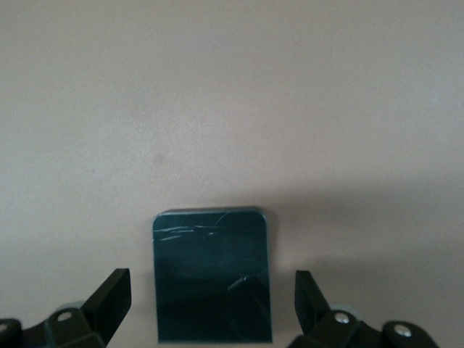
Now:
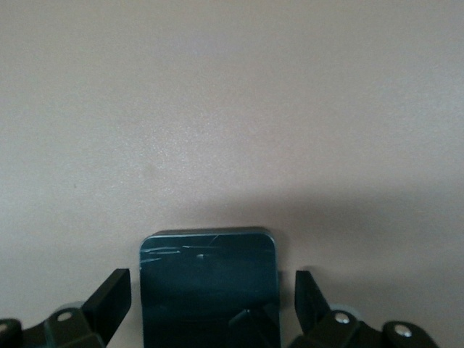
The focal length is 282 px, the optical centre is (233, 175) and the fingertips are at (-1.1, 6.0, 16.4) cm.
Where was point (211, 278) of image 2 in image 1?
[215, 252]
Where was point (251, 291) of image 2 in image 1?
[248, 261]
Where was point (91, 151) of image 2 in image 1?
[108, 140]
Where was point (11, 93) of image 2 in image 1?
[35, 89]
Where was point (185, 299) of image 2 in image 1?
[192, 270]
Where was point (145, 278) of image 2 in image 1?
[157, 252]
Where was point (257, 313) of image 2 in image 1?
[251, 279]
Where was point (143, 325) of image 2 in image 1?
[156, 296]
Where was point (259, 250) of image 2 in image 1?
[255, 228]
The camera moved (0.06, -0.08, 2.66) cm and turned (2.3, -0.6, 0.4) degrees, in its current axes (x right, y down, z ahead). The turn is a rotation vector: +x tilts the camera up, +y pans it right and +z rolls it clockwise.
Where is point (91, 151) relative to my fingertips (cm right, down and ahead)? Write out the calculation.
In image 1: (108, 140)
Lens distortion: small
Corrected for the turn = (108, 140) rotated by (-2.3, 0.6, -0.4) degrees = (112, 152)
Parallax in x = 112 - 91 = 21 px
Pixels from centre = 112 - 233 = -121 px
Depth = (focal length * move right - pixels from centre * move ahead) / parallax = (282 * 0.06 - (-121) * 2.66) / 21 = (16.92 - (-321.86)) / 21 = 338.78 / 21 = 16.1 cm
Right of the camera = (x - centre x) * depth / focal length = (91 - 233) * 16.1 / 282 = -8.1 cm
Down from the camera = (y - centre y) * depth / focal length = (151 - 175) * 16.1 / 282 = -1.4 cm
Offset = (right, down, depth) - fingertips = (-8.1, -1.4, 16.1) - (-1.1, 6.0, 16.4) = (-7.0, -7.4, -0.3) cm
Is that point where the fingertips would close? no
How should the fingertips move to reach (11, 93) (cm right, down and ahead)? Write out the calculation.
In image 1: (35, 89)
Lens distortion: small
Corrected for the turn = (35, 89) rotated by (-2.3, 0.6, -0.4) degrees = (41, 103)
Parallax in x = 41 - 11 = 30 px
Pixels from centre = 41 - 233 = -192 px
Depth = (focal length * move right - pixels from centre * move ahead) / parallax = (282 * 0.06 - (-192) * 2.66) / 30 = (16.92 - (-510.72)) / 30 = 527.64 / 30 = 17.6 cm
Right of the camera: about -14.1 cm
Down from the camera: about -5.1 cm
Offset = (right, down, depth) - fingertips = (-14.1, -5.1, 17.6) - (-1.1, 6.0, 16.4) = (-13.0, -11.1, 1.2) cm
Is that point where the fingertips would close? no
